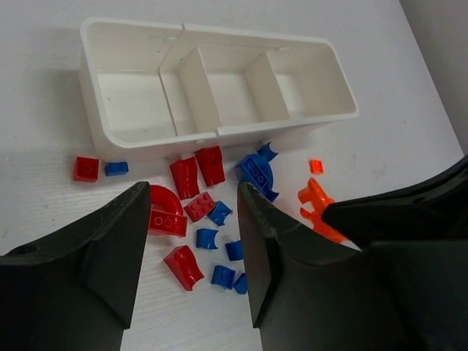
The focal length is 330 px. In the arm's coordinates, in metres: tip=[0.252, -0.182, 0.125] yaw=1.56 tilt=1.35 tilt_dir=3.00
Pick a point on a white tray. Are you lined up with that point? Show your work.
White tray: pixel (169, 89)
Where the gripper would land if lowered vertically: (120, 235)
Error right in the picture ≈ 0.030 m
Error up in the picture ≈ 0.137 m
Picture right, in the arm's axes = (cos(yaw), sin(yaw)) = (cos(1.56), sin(1.56)) = (0.011, 1.000)
Picture up, in the arm's axes = (-sin(yaw), cos(yaw)) = (-1.000, 0.011)
Move = error right × picture right + error up × picture up = 0.030 × (0.011, 1.000) + 0.137 × (-1.000, 0.011) = (-0.137, 0.032) m
Target = tip + move = (0.252, -0.182) + (-0.137, 0.032) = (0.115, -0.150) m
Distance to move = √((-0.137)² + 0.032²) = 0.141 m
Lined up (within 0.02 m)? 0.141 ≥ 0.02, so no
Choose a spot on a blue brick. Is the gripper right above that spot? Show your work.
Blue brick: pixel (223, 278)
Where the gripper would land if lowered vertically: (120, 235)
Error right in the picture ≈ 0.087 m
Error up in the picture ≈ -0.029 m
Picture right, in the arm's axes = (cos(yaw), sin(yaw)) = (cos(1.56), sin(1.56)) = (0.011, 1.000)
Picture up, in the arm's axes = (-sin(yaw), cos(yaw)) = (-1.000, 0.011)
Move = error right × picture right + error up × picture up = 0.087 × (0.011, 1.000) + (-0.029) × (-1.000, 0.011) = (0.030, 0.087) m
Target = tip + move = (0.252, -0.182) + (0.030, 0.087) = (0.282, -0.095) m
Distance to move = √(0.030² + 0.087²) = 0.092 m
Lined up (within 0.02 m)? 0.092 ≥ 0.02, so no
